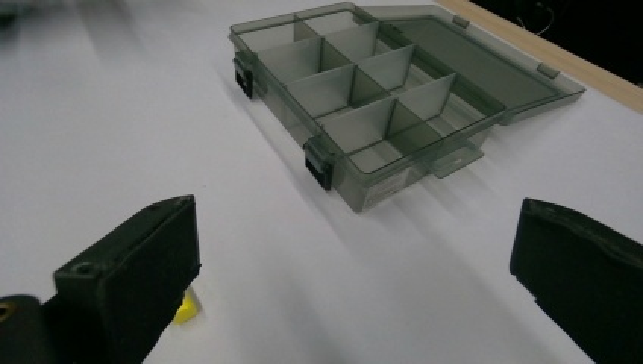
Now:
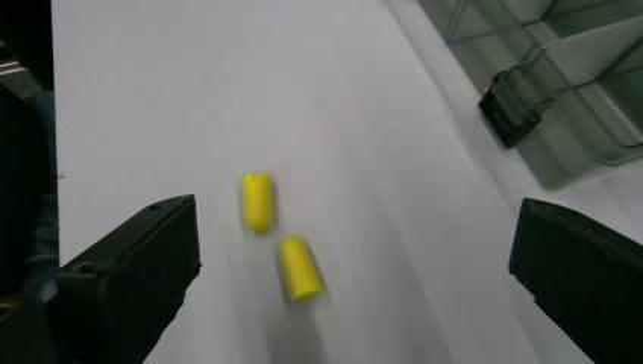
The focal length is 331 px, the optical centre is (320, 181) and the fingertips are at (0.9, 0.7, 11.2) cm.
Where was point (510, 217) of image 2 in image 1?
[338, 241]
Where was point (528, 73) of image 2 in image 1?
[318, 141]
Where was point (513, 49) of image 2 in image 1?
[310, 129]
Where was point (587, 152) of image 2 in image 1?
[357, 181]
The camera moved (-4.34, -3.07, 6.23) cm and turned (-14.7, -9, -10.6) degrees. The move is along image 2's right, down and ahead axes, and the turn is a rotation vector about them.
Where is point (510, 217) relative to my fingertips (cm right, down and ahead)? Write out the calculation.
In image 1: (338, 241)
Lens distortion: small
Without the rotation = (338, 241) rotated by (14.7, 9, 10.6) degrees = (387, 163)
Parallax in x = 387 - 510 = -123 px
Pixels from centre = 387 - 320 = 67 px
Depth = (focal length * move right - pixels from centre * move ahead) / parallax = (331 * (-4.34) - 67 * 6.23) / (-123) = (-1436.54 - 417.41) / (-123) = -1853.95 / (-123) = 15.1 cm
Right of the camera = (x - centre x) * depth / focal length = (510 - 320) * 15.1 / 331 = 8.7 cm
Down from the camera = (y - centre y) * depth / focal length = (217 - 181) * 15.1 / 331 = 1.6 cm
From the fingertips = (right, down, depth) - fingertips = (8.7, 1.6, 15.1) - (0.9, 0.7, 11.2) = (7.8, 0.9, 3.9) cm
If I closed now, would that point be between the fingertips? no
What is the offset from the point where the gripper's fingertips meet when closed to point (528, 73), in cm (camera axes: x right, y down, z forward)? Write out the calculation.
In image 1: (318, 141)
Lens distortion: small
Without the rotation = (318, 141) rotated by (14.7, 9, 10.6) degrees = (388, 55)
Parallax in x = 388 - 528 = -140 px
Pixels from centre = 388 - 320 = 68 px
Depth = (focal length * move right - pixels from centre * move ahead) / parallax = (331 * (-4.34) - 68 * 6.23) / (-140) = (-1436.54 - 423.64) / (-140) = -1860.18 / (-140) = 13.3 cm
Right of the camera = (x - centre x) * depth / focal length = (528 - 320) * 13.3 / 331 = 8.4 cm
Down from the camera = (y - centre y) * depth / focal length = (73 - 181) * 13.3 / 331 = -4.3 cm
From the fingertips = (right, down, depth) - fingertips = (8.4, -4.3, 13.3) - (0.9, 0.7, 11.2) = (7.5, -5.0, 2.1) cm
If I closed now, would that point be between the fingertips? no
